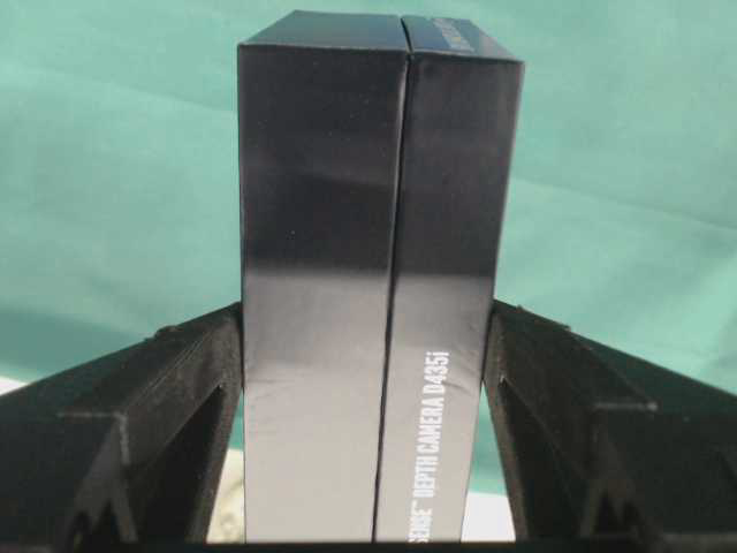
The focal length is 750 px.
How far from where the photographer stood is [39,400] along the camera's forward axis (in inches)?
3.78

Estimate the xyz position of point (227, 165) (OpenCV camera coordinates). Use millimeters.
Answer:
(-88, -79, 484)

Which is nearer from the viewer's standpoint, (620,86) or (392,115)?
(392,115)

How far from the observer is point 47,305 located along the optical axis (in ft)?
1.679

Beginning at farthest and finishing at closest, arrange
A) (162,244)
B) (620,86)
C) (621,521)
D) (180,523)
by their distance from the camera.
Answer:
(162,244)
(620,86)
(180,523)
(621,521)

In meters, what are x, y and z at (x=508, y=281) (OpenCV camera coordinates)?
(0.095, -0.004, 0.493)

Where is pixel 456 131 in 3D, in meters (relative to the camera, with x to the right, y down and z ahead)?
(0.015, -0.025, 0.122)

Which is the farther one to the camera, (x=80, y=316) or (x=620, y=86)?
(x=80, y=316)

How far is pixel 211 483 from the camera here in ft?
0.430

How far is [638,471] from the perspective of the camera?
0.268ft

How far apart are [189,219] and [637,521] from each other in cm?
44.5

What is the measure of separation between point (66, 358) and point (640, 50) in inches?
16.51

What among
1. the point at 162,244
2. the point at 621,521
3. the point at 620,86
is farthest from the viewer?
the point at 162,244

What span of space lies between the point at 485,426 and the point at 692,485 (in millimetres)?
460

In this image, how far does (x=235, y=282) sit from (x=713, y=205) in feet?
1.017

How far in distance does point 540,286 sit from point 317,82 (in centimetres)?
39.5

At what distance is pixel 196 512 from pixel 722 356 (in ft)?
1.497

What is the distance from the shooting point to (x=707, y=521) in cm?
7.8

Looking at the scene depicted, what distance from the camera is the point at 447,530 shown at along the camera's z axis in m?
0.159

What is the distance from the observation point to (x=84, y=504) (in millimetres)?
81

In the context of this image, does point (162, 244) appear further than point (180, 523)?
Yes

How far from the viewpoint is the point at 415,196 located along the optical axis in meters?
0.127

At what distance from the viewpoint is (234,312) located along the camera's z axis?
0.468ft
